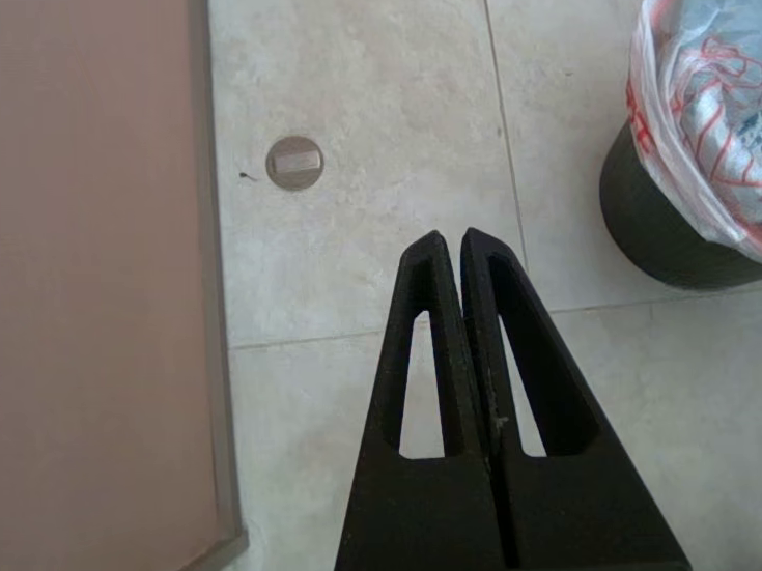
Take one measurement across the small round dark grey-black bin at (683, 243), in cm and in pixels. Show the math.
Actual size ≈ 15.6 cm
Opposite edges: (604, 168), (728, 286)
Apparent size = √((728 - 604)² + (286 - 168)²) = 171 px
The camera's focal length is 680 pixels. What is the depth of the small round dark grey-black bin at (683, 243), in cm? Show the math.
Distance from the camera = focal length × actual size / apparent size = 680 × 15.6 / 171 = 62.0 cm
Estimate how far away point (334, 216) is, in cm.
69.0
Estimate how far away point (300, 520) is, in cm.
61.6
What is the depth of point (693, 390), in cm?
64.5
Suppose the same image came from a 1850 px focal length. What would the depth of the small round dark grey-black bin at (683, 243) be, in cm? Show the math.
Distance from the camera = focal length × actual size / apparent size = 1850 × 15.6 / 171 = 168.8 cm
